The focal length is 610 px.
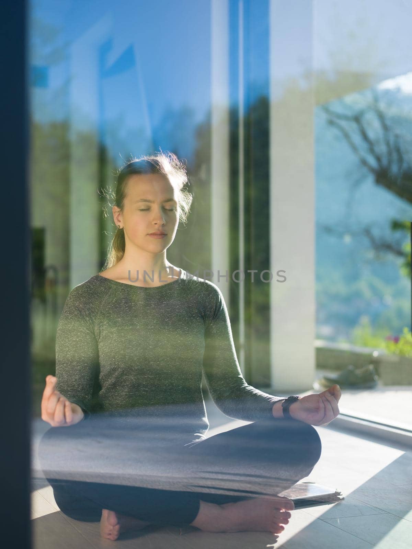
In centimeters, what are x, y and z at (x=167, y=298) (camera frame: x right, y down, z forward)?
(-8, 5, 134)

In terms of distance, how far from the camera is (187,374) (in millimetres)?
1313

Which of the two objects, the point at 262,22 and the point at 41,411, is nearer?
the point at 41,411

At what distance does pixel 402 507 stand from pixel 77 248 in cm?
180

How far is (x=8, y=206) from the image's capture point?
2.03 ft

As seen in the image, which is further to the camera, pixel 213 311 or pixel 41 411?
pixel 213 311

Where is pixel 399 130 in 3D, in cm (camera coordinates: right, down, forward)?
(73, -54, 230)

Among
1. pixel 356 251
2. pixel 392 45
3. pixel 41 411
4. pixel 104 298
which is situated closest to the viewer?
pixel 41 411

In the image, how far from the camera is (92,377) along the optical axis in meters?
1.23

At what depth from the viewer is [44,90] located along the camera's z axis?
8.16 ft

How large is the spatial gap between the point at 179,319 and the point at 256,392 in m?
0.23

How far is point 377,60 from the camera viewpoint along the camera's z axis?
2.39 m

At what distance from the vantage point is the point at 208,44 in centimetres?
280

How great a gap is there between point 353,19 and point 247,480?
2.00 metres

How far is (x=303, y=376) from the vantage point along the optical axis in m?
2.86

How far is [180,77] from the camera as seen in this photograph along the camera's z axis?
2.69m

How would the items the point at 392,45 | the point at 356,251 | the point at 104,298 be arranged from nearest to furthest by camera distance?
the point at 104,298 < the point at 392,45 < the point at 356,251

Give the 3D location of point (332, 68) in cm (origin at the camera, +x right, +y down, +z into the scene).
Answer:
(55, -89, 265)

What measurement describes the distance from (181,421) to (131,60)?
1.80m

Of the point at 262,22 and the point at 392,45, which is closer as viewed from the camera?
the point at 392,45

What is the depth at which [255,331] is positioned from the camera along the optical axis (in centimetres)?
303

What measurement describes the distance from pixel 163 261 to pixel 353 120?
1588 mm

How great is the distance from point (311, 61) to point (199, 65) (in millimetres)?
502
